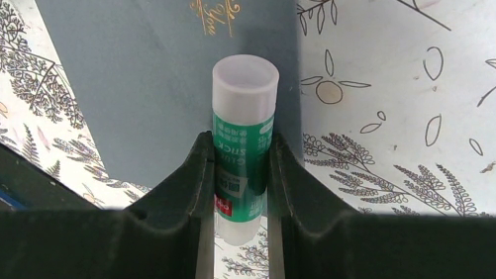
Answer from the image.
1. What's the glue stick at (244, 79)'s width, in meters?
That'd be about 0.017 m.
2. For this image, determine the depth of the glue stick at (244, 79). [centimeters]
Its depth is about 11.0 cm.
